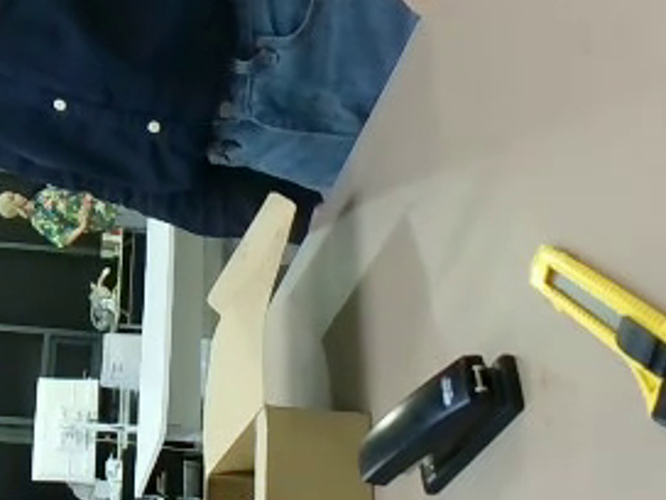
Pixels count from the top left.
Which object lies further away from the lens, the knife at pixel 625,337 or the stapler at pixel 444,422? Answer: the stapler
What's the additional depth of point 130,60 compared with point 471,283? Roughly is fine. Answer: 22 centimeters
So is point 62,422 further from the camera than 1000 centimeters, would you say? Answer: nope
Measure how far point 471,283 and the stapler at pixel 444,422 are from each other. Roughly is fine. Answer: 10 centimeters
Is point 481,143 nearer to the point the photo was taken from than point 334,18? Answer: yep
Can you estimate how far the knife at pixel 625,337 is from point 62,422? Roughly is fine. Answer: 505 centimeters
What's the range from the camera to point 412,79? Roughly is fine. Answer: 67 centimeters
